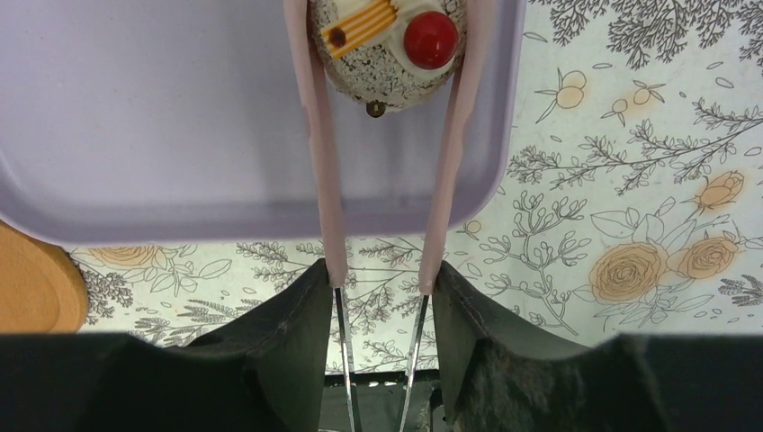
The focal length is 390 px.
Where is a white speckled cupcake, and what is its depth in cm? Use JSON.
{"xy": [369, 74], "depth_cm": 10.4}
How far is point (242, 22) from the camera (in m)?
0.14
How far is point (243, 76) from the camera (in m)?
0.15
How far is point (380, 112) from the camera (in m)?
0.12
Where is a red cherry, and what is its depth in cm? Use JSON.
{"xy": [430, 40], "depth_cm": 9.3}
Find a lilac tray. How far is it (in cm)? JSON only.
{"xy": [155, 153], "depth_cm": 16.6}
